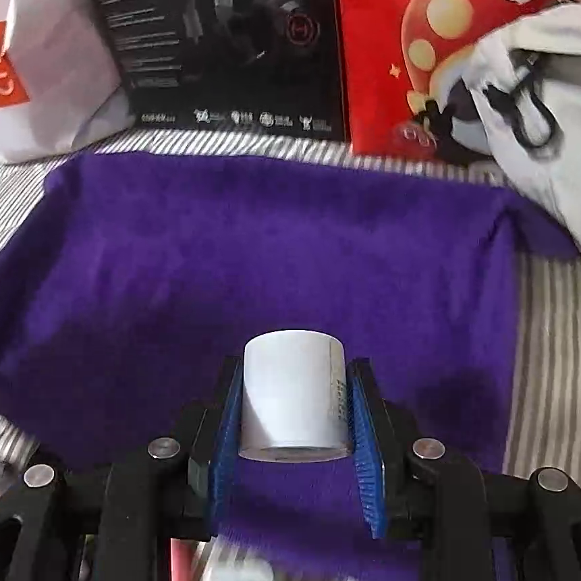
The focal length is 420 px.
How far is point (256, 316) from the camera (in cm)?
22.7
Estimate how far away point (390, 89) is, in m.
0.25
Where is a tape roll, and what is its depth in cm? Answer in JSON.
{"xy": [293, 372], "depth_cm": 9.9}
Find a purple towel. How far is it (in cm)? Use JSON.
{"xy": [144, 271], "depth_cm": 25.8}
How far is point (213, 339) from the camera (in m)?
0.22
